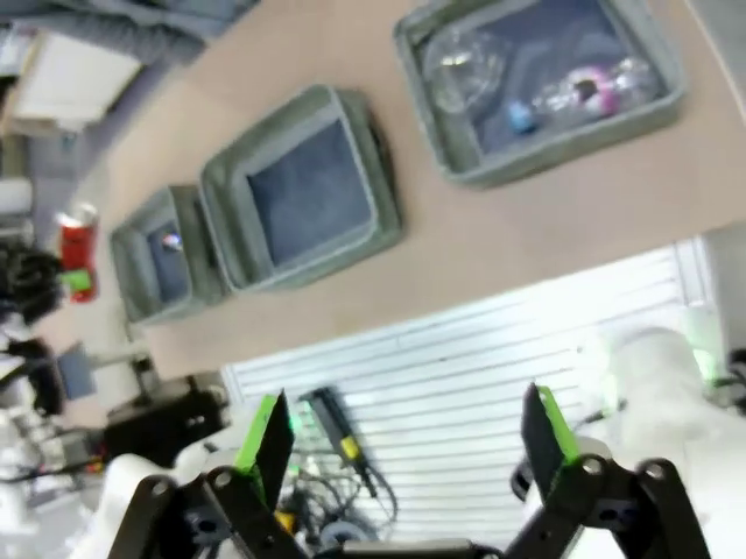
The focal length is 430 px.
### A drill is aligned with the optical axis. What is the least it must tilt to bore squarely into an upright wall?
58 degrees.

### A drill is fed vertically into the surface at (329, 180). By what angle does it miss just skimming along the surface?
90 degrees.

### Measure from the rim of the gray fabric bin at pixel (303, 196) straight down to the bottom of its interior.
7 cm.

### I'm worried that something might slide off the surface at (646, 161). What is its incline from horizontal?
0 degrees.

